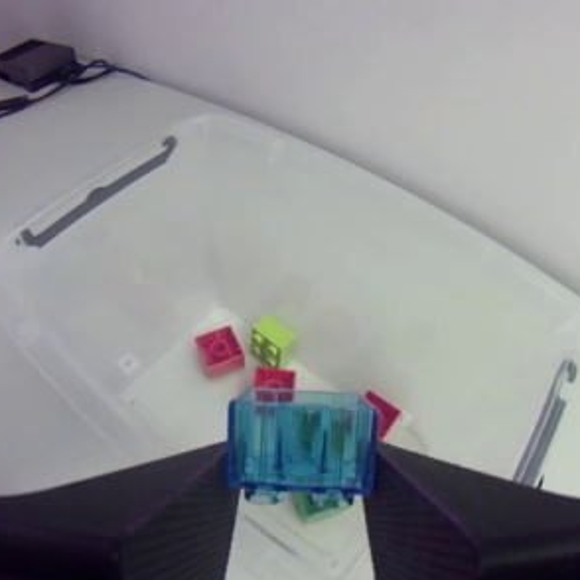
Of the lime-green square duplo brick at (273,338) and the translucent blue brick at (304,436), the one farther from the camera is the lime-green square duplo brick.
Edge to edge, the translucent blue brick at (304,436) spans 2.2 cm.
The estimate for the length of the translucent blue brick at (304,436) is 3.1 cm.
